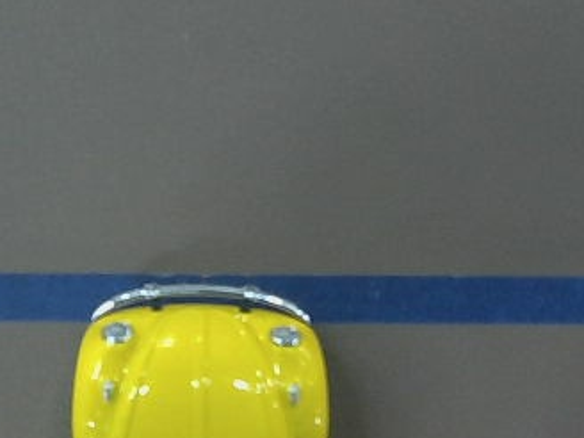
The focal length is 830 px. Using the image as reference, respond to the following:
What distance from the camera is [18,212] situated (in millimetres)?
168

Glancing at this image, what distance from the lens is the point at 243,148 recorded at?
174 millimetres

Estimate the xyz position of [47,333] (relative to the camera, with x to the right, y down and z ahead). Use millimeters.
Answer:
(-51, 24, 168)

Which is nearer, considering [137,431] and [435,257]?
[137,431]

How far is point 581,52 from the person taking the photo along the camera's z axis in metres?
0.18

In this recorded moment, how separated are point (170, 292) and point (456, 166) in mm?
67

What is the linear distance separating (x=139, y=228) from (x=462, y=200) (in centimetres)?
6.9

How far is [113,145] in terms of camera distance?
6.71 inches

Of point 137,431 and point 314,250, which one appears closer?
point 137,431

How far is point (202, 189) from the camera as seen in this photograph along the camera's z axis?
173mm

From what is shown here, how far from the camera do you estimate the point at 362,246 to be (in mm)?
178

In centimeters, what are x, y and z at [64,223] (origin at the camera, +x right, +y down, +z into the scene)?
(-4.7, 0.1, 16.9)

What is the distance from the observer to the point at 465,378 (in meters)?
0.18

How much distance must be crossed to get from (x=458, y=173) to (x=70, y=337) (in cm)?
8.9

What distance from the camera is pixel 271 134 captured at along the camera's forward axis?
175 millimetres

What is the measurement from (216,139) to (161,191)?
1.6 cm

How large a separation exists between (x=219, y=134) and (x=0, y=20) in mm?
52

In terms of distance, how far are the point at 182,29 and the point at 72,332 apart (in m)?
0.07

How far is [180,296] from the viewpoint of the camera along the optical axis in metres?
0.17

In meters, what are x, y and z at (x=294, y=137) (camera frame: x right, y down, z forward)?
(0.000, -0.017, 0.176)
